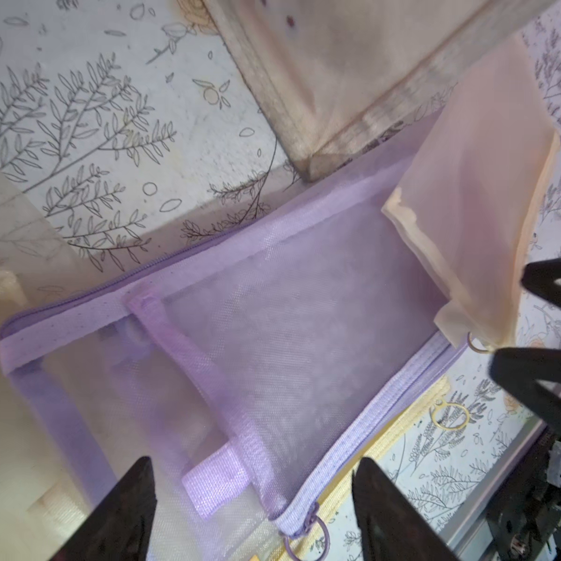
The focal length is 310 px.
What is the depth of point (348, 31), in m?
0.12
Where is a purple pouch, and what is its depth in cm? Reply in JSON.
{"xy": [243, 359], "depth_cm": 16.1}
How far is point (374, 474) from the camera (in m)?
0.08
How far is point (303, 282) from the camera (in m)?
0.17
